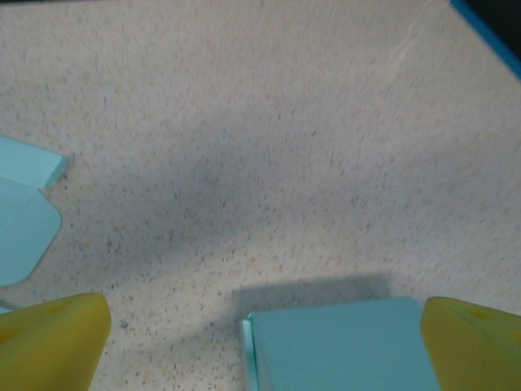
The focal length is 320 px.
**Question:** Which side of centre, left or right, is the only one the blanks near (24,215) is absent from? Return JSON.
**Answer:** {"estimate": "right"}

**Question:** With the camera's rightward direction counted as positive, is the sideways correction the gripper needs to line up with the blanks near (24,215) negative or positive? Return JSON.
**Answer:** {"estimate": "negative"}

